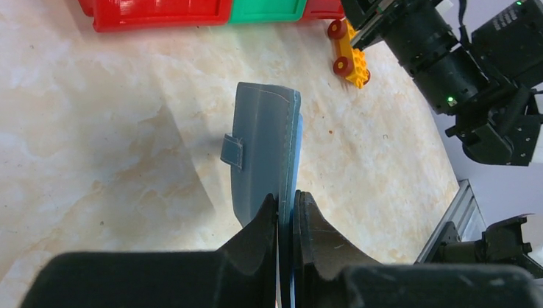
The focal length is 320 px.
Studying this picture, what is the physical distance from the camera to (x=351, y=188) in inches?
16.48

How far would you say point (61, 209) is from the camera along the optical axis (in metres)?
0.204

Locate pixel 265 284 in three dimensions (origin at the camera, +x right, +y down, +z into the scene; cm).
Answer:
(-0.1, 3.1, 7.6)

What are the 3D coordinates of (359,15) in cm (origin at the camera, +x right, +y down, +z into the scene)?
(8.7, -13.8, 31.1)

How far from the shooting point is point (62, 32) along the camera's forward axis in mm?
233

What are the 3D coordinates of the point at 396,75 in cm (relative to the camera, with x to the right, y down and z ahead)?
(25.4, -15.9, 63.1)

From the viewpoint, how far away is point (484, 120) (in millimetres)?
296

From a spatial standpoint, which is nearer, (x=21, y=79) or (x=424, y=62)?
(x=21, y=79)

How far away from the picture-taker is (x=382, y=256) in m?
0.428

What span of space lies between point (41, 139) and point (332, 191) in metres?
0.292

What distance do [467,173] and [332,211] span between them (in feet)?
1.852

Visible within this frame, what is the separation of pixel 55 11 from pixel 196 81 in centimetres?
11.1

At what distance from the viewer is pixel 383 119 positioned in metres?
0.541

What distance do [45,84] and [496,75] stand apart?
0.357 m

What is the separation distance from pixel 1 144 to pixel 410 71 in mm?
338

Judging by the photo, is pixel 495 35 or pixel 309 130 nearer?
pixel 495 35

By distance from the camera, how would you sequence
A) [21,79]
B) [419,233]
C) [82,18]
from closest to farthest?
[21,79]
[82,18]
[419,233]

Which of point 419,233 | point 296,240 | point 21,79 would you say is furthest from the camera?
point 419,233

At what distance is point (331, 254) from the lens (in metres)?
0.079

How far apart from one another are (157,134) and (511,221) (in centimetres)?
51.1

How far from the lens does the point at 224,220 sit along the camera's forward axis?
279 mm

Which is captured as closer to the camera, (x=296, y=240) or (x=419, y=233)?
(x=296, y=240)

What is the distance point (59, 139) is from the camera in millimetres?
213
